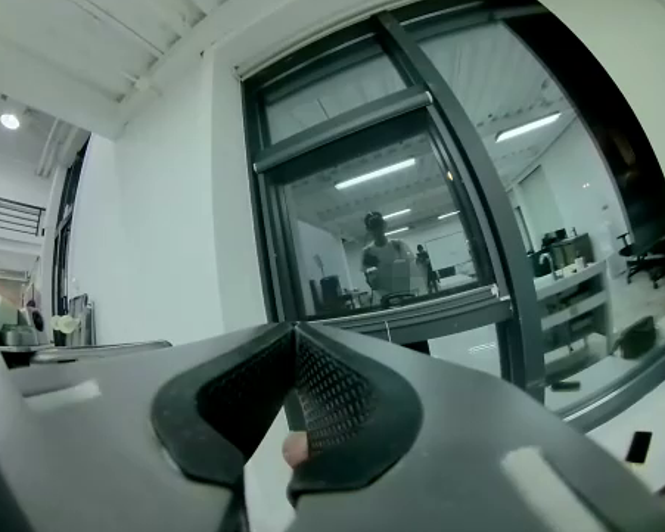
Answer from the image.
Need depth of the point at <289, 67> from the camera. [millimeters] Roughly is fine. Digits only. 916
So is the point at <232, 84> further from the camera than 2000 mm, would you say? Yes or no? No.
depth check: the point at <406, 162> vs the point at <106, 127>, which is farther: point at <106, 127>
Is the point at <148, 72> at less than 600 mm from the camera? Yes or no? No.
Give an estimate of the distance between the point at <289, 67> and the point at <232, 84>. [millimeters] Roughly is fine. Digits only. 355
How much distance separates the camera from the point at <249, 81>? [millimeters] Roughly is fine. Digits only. 945
